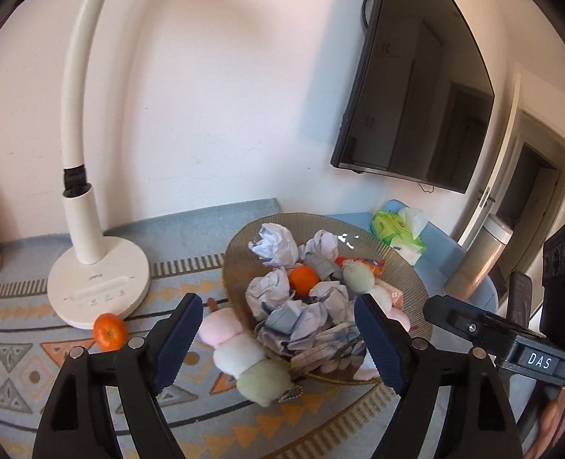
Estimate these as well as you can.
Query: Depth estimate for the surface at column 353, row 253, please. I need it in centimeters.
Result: ~35.9 centimeters
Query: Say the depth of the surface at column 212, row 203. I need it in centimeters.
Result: ~38.3 centimeters
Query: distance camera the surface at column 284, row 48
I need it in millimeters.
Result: ~279 millimeters
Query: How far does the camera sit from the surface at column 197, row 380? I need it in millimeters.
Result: ~180 millimeters
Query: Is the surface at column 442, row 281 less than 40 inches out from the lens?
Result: yes
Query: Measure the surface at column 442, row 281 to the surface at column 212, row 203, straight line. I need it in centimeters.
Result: ~53.3 centimeters
